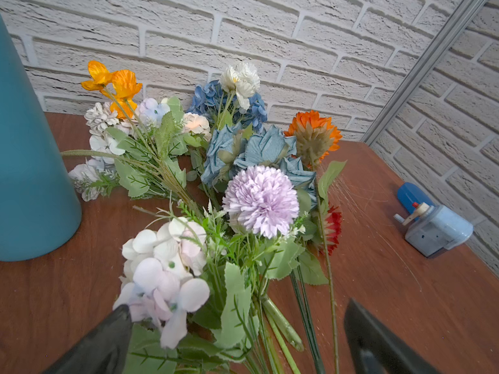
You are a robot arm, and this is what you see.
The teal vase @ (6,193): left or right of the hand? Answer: Hmm, left.
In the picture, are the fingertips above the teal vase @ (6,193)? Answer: No.
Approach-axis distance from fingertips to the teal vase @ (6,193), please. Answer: 102 millimeters forward.
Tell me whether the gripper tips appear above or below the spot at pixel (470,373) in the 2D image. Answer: The gripper tips appear above the spot at pixel (470,373) in the 2D image.
